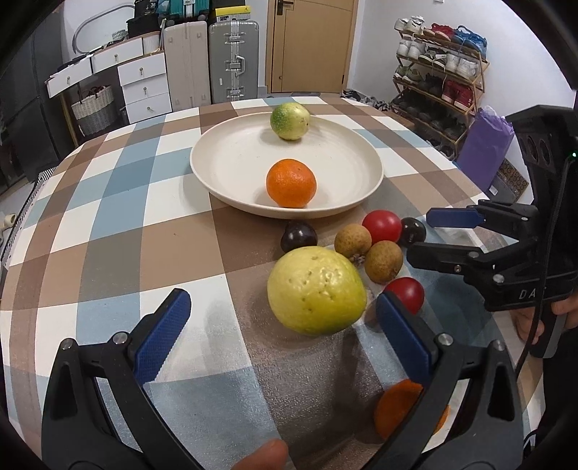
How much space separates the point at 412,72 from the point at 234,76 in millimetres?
1293

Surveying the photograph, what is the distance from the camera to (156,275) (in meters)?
0.140

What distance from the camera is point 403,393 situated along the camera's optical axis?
7.7 cm

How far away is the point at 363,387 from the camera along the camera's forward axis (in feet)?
0.324

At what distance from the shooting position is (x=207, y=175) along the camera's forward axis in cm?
20.5

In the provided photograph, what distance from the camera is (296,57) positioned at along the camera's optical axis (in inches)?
67.08

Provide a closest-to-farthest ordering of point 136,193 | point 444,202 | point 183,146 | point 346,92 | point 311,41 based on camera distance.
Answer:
point 136,193 → point 444,202 → point 183,146 → point 311,41 → point 346,92

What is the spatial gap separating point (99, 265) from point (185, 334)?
0.337ft

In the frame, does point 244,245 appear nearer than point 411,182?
Yes

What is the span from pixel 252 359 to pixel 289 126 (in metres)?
0.235

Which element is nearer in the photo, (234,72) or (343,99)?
(343,99)

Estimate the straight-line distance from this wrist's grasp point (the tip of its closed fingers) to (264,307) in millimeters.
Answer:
19

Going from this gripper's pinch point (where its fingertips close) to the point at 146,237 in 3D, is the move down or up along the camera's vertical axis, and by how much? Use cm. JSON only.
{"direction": "up", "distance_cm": 2.5}

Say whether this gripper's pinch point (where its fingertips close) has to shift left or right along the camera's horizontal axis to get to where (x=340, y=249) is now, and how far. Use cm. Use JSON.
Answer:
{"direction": "right", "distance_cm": 4.0}

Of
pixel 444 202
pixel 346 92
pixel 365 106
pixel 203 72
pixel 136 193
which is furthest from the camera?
pixel 346 92

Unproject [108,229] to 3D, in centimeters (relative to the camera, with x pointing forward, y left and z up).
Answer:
(16.4, 16.6, -0.3)

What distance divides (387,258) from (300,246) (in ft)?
0.192

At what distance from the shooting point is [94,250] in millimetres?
147

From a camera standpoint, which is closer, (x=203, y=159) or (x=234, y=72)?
(x=203, y=159)

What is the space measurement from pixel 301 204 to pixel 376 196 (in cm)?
9.2

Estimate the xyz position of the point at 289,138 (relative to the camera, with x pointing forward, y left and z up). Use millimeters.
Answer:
(259, -9, 108)

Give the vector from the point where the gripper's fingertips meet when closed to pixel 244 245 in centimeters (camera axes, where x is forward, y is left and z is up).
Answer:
(3.3, 2.9, 2.1)

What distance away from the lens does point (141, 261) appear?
0.480 ft

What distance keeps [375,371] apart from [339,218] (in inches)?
4.96

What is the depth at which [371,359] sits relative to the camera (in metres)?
0.111

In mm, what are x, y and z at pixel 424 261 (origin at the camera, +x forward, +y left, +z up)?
(128, -97, -24)

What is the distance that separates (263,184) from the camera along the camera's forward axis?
20.8cm
